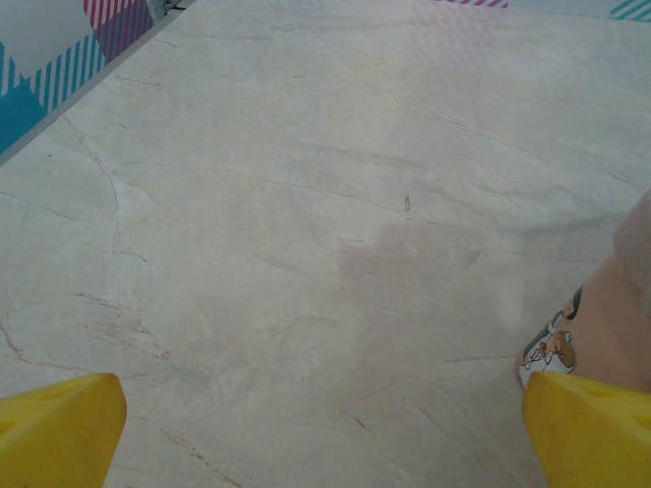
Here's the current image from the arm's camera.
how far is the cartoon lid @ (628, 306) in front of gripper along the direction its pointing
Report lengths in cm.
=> about 1 centimeter
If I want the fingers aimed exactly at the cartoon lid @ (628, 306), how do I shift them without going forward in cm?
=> 7 centimeters right and 2 centimeters up
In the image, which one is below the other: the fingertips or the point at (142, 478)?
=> the point at (142, 478)
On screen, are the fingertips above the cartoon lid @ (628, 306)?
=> no
